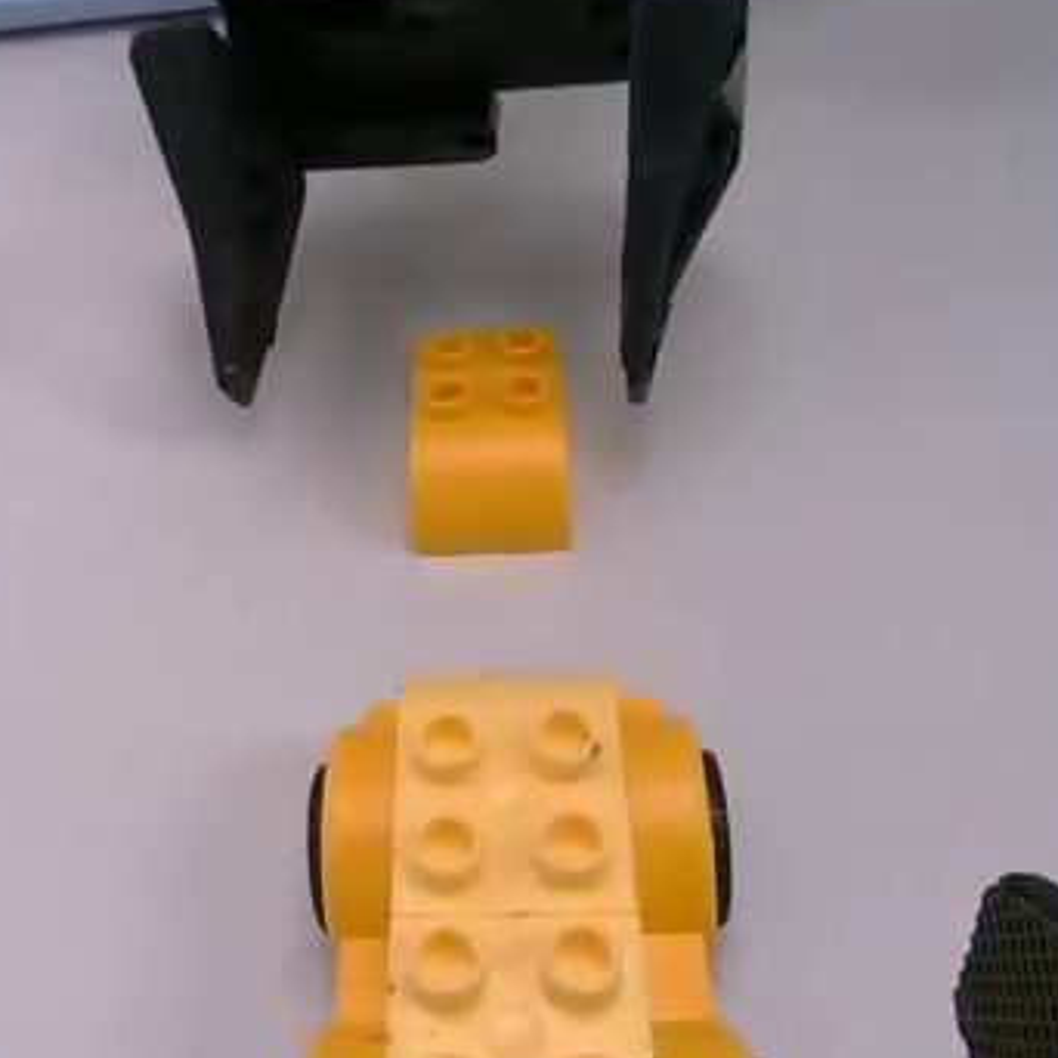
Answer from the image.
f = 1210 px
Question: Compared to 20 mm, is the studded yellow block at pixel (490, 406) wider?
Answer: Yes

